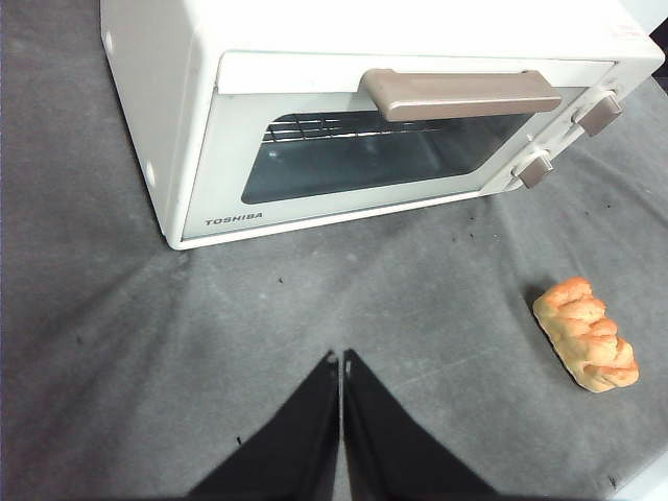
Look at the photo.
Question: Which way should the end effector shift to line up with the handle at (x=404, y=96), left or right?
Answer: right

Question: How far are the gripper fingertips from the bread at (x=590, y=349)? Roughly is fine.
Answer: 36 cm

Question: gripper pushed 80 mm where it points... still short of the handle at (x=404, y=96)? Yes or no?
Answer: yes

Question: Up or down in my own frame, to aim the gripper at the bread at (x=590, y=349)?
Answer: down

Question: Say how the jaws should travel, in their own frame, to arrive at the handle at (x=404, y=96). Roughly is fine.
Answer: 3 cm to the right, 6 cm up and 15 cm forward

